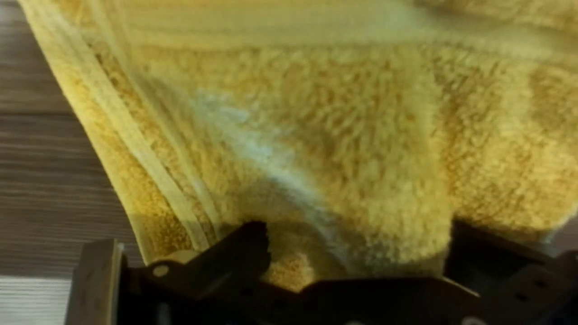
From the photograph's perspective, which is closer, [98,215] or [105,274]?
[105,274]

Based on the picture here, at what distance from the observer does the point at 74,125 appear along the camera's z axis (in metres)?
0.12

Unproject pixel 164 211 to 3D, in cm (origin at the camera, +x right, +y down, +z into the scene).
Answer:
(-5.0, 1.9, 13.3)

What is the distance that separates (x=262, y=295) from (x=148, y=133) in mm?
71

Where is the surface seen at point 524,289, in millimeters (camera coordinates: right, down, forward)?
(56, 30, 79)

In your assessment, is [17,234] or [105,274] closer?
[105,274]

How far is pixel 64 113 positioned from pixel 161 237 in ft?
0.19

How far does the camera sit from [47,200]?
5.55 inches

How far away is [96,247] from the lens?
9.8cm

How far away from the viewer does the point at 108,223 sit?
0.15m

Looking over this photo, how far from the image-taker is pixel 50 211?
14.5cm

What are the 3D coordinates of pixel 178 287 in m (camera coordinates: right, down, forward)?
(-0.030, 0.033, 0.089)

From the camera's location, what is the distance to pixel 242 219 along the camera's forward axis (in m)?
0.13

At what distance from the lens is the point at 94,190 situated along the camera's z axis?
0.14m

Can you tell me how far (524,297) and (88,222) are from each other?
16.2 cm

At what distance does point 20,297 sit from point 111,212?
0.10m

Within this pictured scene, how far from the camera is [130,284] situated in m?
0.09

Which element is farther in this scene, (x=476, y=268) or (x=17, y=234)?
(x=17, y=234)

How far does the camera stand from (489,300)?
0.247 feet

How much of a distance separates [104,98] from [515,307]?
5.11 inches

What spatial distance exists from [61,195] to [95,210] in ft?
0.05
